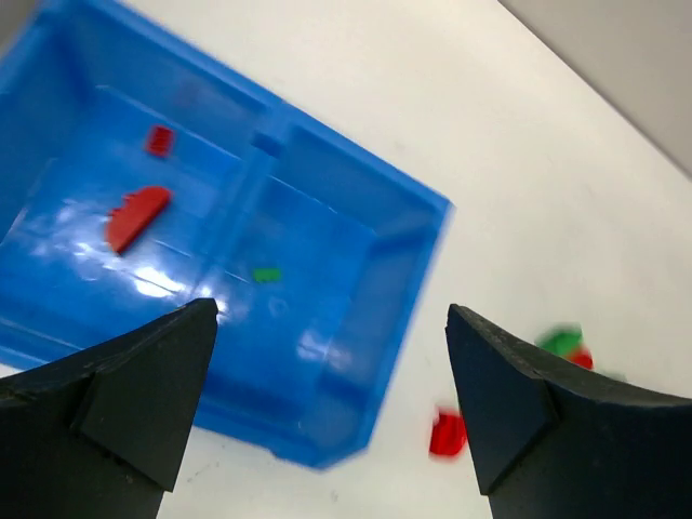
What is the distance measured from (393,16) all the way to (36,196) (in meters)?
0.403

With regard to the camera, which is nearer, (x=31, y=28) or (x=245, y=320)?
(x=31, y=28)

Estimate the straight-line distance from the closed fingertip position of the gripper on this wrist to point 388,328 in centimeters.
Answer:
19.3

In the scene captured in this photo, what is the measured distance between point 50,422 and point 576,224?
0.612 meters

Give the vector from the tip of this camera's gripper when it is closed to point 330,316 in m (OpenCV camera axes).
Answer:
(-0.009, 0.035, 0.264)

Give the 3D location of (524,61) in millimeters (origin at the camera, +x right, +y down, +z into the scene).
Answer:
(235, -265, 552)

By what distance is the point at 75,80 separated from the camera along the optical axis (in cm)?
29.5

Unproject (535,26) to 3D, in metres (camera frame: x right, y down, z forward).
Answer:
(0.249, -0.311, 0.551)

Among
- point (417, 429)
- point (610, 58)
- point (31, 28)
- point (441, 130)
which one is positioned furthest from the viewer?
point (610, 58)

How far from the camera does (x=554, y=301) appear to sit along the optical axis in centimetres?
53.1

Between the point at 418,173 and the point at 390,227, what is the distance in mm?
99

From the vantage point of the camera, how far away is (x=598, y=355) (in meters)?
0.552

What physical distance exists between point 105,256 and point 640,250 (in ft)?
2.208

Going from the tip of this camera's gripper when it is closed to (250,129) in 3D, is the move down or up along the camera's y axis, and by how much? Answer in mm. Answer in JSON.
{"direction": "up", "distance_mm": 121}

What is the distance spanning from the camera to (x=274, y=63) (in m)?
0.419

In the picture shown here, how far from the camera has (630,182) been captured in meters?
0.610

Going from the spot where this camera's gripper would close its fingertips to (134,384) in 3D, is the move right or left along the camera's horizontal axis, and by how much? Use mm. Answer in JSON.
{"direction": "left", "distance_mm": 41}

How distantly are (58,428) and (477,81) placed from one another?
55.4cm

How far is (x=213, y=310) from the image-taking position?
0.496 feet

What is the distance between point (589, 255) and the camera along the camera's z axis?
0.563m

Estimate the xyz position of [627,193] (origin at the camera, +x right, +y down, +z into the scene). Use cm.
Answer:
(40.6, -10.1, 60.6)

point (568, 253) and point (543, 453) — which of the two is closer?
point (543, 453)

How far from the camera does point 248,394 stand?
0.376 meters

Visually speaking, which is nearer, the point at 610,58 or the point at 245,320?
the point at 245,320

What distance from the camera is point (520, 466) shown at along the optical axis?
0.085 metres

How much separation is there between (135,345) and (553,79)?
2.078 feet

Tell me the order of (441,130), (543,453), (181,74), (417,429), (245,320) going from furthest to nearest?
(441,130) → (417,429) → (245,320) → (181,74) → (543,453)
